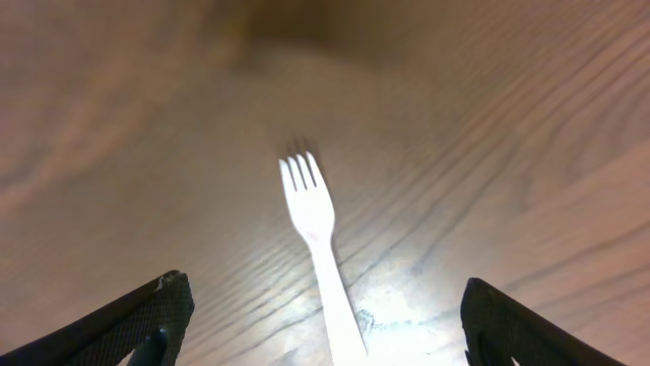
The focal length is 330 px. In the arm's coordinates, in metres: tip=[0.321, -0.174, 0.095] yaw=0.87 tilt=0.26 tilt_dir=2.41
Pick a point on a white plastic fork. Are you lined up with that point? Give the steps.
White plastic fork: pixel (310, 204)
Spot straight below the gripper: (321, 209)
Gap right in the picture ≈ -0.008 m
Gap up in the picture ≈ 0.003 m
Picture right, in the arm's axes = (cos(yaw), sin(yaw)) = (cos(0.87), sin(0.87)) = (0.645, 0.764)
Picture up, in the arm's axes = (-sin(yaw), cos(yaw)) = (-0.764, 0.645)
Move = gap right * picture right + gap up * picture up = -0.008 * (0.645, 0.764) + 0.003 * (-0.764, 0.645) = (-0.007, -0.004) m
Goal = tip + move = (0.321, -0.174) + (-0.007, -0.004) = (0.314, -0.178) m
Length of the move = sqrt((-0.007)^2 + (-0.004)^2) = 0.008 m
Lined up (within 0.02 m)? 0.008 < 0.02, so yes
